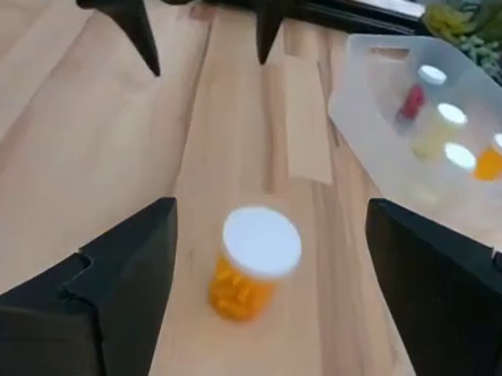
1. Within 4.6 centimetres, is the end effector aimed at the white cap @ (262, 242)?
no
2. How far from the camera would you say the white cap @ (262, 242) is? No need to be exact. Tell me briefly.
Roughly 23 centimetres.
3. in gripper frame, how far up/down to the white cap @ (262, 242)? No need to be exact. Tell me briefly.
Move the gripper 8 centimetres down.
